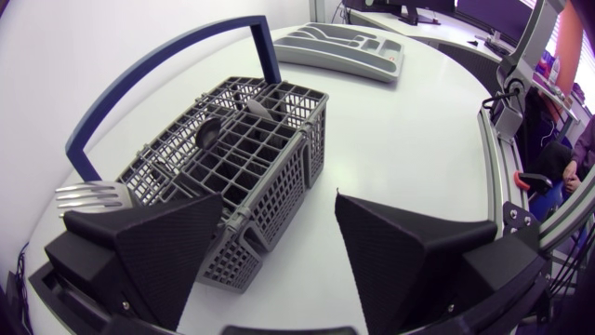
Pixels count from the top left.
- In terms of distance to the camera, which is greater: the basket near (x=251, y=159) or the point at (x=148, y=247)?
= basket near (x=251, y=159)
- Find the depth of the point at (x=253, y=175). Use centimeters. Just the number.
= 15.8
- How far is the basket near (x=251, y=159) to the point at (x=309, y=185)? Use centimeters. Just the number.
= 12.1
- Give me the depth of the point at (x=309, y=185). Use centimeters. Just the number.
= 26.9
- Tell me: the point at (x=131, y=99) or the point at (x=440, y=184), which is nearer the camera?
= point at (x=440, y=184)
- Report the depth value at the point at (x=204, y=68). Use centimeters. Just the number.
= 61.8
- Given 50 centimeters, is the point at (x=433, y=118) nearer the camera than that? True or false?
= true
